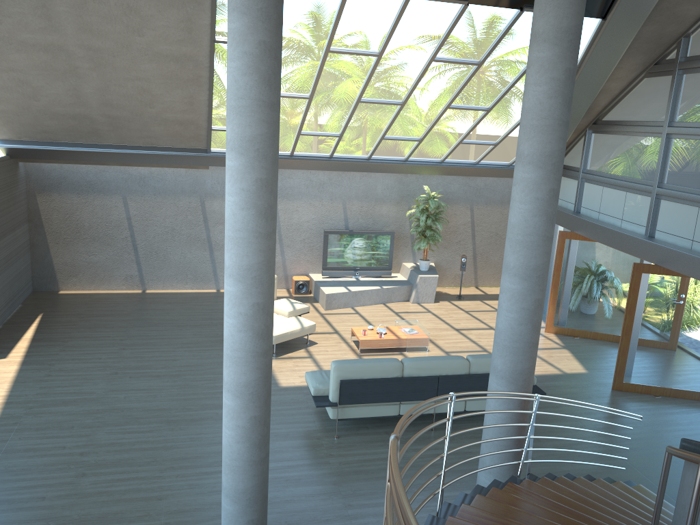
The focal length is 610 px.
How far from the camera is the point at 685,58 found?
8538 mm

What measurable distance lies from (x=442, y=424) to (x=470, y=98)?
5.23 metres

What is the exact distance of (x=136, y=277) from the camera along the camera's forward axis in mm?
12604

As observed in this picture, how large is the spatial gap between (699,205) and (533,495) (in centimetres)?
551

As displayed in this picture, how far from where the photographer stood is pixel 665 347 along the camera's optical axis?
889 centimetres

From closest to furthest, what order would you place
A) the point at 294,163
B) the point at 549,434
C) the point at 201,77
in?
the point at 549,434
the point at 201,77
the point at 294,163

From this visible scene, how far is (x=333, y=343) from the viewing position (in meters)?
10.4

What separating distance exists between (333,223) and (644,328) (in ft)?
22.0

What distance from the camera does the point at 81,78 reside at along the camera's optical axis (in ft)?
28.6

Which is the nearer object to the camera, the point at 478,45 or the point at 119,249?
the point at 478,45

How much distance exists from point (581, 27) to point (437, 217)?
27.7ft

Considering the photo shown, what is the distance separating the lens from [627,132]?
989 cm

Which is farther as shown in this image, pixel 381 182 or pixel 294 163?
pixel 381 182

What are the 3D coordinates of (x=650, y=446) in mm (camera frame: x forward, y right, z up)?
(7545, 3739, -2293)

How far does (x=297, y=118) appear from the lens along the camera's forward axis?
400 inches

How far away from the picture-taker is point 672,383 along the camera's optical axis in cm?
898

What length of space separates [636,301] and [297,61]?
5980 millimetres

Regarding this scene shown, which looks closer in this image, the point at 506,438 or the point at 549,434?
the point at 506,438

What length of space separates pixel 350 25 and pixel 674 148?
4.97 metres

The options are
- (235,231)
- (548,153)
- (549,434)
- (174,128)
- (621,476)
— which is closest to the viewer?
(235,231)

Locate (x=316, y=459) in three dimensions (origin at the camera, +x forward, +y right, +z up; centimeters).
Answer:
(682, -38, -221)

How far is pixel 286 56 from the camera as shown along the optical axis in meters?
8.41

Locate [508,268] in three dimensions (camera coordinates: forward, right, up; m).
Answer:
(5.08, 1.33, -0.05)
